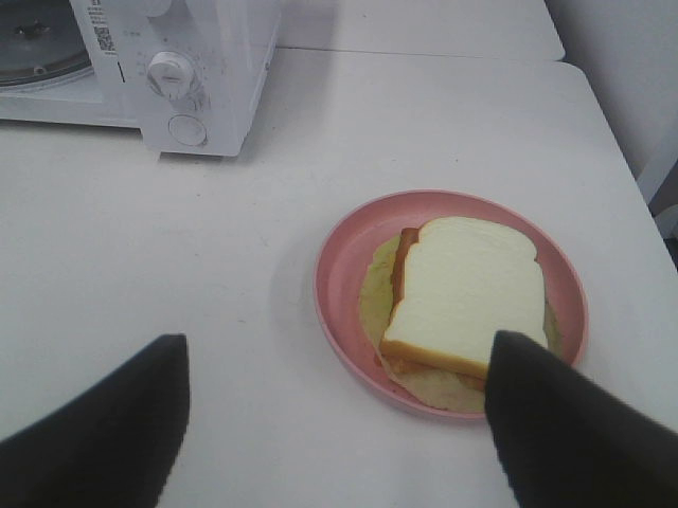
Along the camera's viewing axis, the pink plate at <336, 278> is 43.9 cm out.
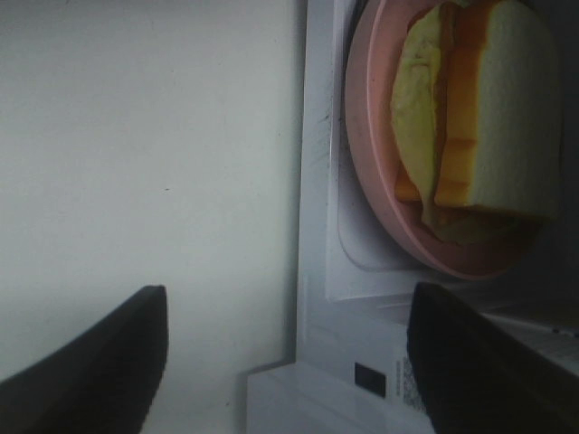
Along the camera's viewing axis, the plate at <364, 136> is 23.0 cm out.
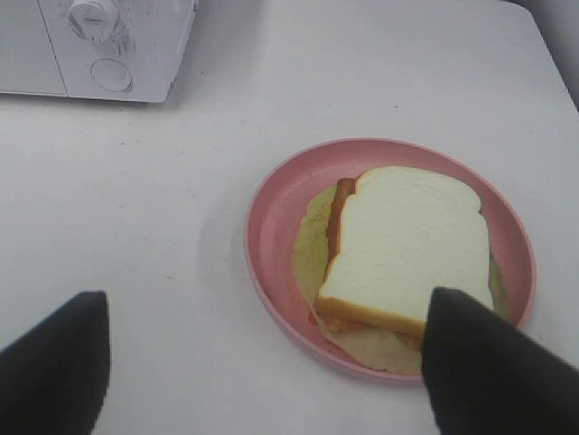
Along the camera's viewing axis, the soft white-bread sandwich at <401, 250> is 38.6 cm out.
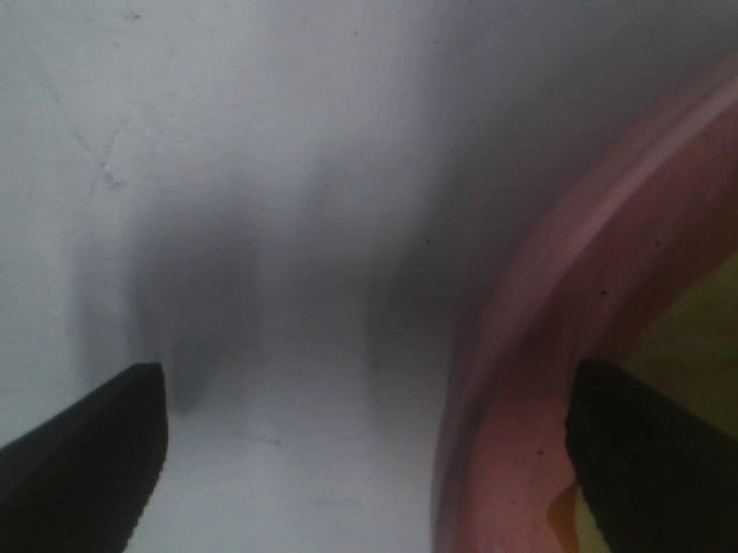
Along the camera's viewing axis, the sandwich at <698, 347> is 12.0 cm out.
